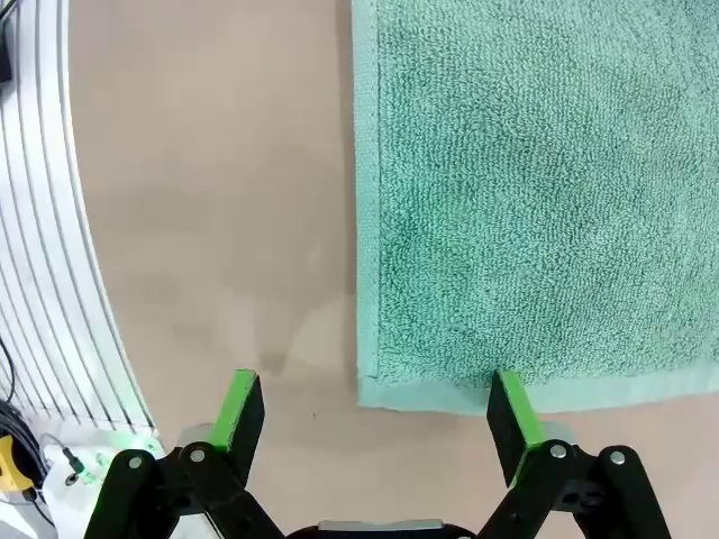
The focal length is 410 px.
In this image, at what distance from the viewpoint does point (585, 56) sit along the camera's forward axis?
103 mm

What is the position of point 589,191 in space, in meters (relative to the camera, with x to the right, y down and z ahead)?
(0.077, -0.030, 0.120)

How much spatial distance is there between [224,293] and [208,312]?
1.1 cm

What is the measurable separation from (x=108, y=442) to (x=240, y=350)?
35.3 cm

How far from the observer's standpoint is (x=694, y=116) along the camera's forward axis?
10.4 centimetres

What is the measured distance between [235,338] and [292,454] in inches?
2.53

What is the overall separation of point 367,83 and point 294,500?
193 millimetres

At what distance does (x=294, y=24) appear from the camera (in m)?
0.106

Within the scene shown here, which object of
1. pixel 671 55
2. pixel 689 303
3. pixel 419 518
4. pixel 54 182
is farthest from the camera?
pixel 54 182

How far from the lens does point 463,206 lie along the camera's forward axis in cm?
12.6

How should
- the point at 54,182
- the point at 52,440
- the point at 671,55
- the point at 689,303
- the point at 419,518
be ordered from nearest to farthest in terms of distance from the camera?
1. the point at 671,55
2. the point at 689,303
3. the point at 419,518
4. the point at 54,182
5. the point at 52,440

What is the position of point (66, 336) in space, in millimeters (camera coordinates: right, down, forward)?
(-297, 57, 332)

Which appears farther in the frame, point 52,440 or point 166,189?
point 52,440

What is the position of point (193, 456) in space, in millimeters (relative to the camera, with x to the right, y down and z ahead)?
(-44, 47, 95)

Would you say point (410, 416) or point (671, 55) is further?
point (410, 416)

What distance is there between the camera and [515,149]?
0.386 feet

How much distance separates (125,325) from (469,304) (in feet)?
0.455

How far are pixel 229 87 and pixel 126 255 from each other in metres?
0.076

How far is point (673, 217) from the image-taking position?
4.73 inches

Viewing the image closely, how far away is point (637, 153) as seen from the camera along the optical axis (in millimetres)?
114

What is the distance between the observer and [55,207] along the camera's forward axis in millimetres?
280

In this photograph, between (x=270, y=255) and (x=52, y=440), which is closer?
(x=270, y=255)

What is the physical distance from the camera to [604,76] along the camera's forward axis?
105 mm
